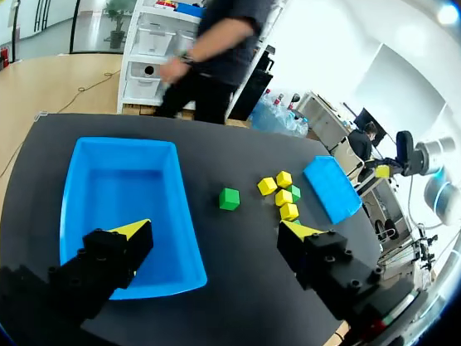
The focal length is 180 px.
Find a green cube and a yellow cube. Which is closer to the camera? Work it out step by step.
Green cube: at (229, 197), depth ≈ 31.8 cm
Yellow cube: at (266, 186), depth ≈ 38.7 cm
Compare the depths: 31.8 < 38.7
Closer to the camera: green cube
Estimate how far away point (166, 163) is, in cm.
30.5
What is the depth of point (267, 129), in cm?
189.8
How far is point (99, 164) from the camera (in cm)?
26.4
